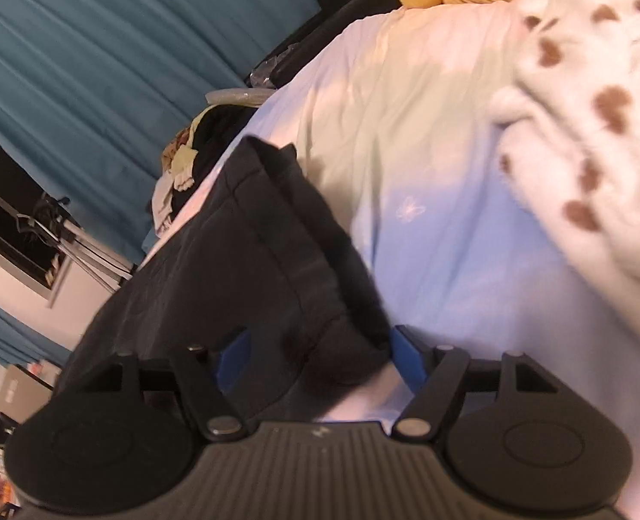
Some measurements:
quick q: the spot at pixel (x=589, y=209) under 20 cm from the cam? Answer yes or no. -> Yes.
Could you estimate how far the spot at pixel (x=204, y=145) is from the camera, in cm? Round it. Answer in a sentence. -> The depth of the spot at pixel (x=204, y=145) is 104 cm.
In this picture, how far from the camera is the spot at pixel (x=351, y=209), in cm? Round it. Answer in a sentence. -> The spot at pixel (x=351, y=209) sits 23 cm from the camera.
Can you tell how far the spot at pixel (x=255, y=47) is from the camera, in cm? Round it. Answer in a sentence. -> From the viewpoint of this photo, the spot at pixel (x=255, y=47) is 132 cm away.
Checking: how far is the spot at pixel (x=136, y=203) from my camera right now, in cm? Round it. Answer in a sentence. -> Relative to the camera, the spot at pixel (x=136, y=203) sits at a depth of 142 cm.
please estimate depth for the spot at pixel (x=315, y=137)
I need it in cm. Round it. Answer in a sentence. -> The distance from the camera to the spot at pixel (x=315, y=137) is 33 cm.
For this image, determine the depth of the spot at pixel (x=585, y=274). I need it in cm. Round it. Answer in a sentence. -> Along the camera's viewing axis, the spot at pixel (x=585, y=274) is 10 cm out.
